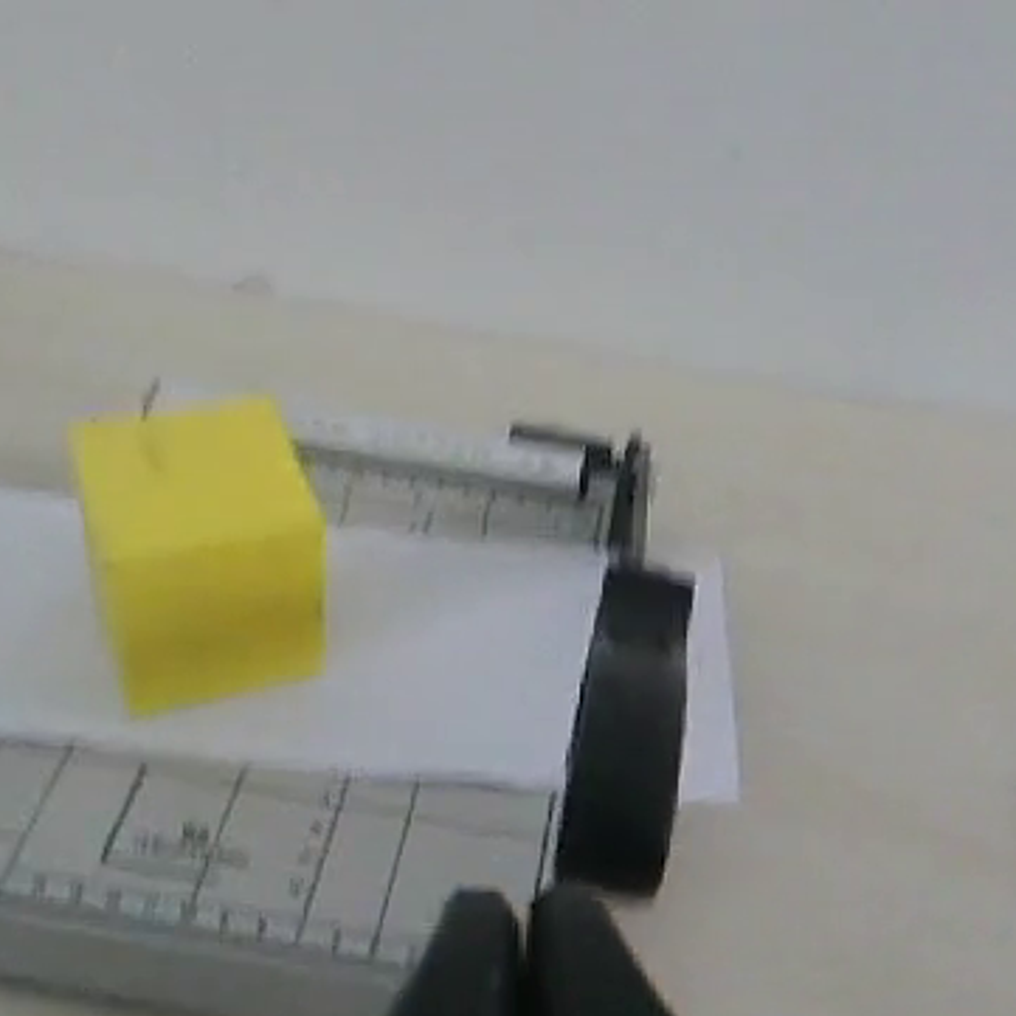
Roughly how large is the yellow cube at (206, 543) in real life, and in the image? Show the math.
True span ≈ 8.5 cm
Edges: (181, 411), (235, 690)
Span in pixels = sqrt((235 - 181)^2 + (690 - 411)^2) = 284 px
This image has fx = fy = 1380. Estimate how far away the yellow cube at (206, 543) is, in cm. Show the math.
Depth = focal length * true span / span in pixels = 1380 * 8.5 / 284 = 41.3 cm
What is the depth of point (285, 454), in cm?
41.0
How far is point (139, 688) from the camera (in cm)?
40.5
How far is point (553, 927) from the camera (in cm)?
10.7
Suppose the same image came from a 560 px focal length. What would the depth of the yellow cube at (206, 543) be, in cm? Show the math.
Depth = focal length * true span / span in pixels = 560 * 8.5 / 284 = 16.8 cm
